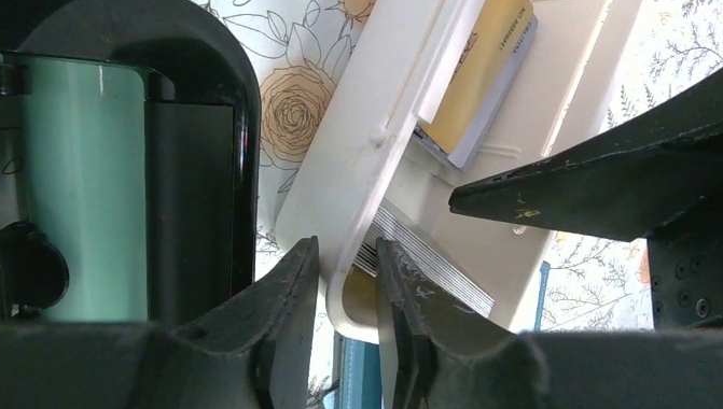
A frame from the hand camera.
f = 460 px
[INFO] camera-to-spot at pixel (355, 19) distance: 18.9 cm.
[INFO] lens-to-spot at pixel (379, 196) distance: 14.0 cm.
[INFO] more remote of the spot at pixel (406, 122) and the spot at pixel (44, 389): The spot at pixel (406, 122).
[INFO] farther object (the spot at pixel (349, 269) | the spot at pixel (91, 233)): The spot at pixel (349, 269).
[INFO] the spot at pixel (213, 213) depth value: 11.5 cm.
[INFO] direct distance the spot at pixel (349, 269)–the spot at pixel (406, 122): 4.8 cm.
